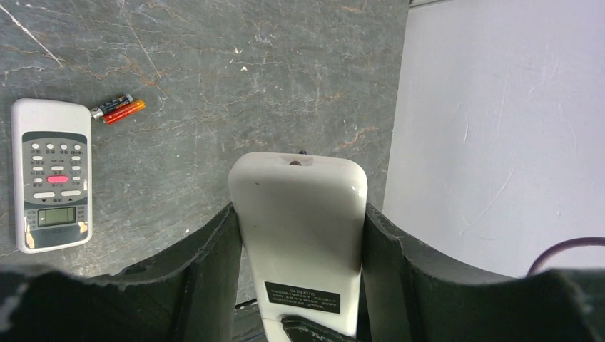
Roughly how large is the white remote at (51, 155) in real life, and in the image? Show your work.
Real size ≈ 13.3 cm
Edges: (51, 100), (52, 249)
Size in pixels = √((52 - 51)² + (249 - 100)²) = 149 px
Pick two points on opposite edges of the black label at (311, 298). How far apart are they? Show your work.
Real size ≈ 3.5 cm
Edges: (267, 291), (340, 304)
Size in pixels = √((340 - 267)² + (304 - 291)²) = 74 px
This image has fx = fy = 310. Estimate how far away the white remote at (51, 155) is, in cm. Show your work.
Distance = focal length × real size / size in pixels = 310 × 13.3 / 149 = 27.7 cm
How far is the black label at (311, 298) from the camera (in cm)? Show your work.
Distance = focal length × real size / size in pixels = 310 × 3.5 / 74 = 14.7 cm
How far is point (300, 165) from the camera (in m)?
0.114
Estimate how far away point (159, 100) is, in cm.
34.7
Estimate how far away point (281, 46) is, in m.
0.480
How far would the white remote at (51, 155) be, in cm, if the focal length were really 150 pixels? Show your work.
Distance = focal length × real size / size in pixels = 150 × 13.3 / 149 = 13.4 cm
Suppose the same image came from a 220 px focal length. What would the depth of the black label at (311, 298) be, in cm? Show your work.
Distance = focal length × real size / size in pixels = 220 × 3.5 / 74 = 10.4 cm
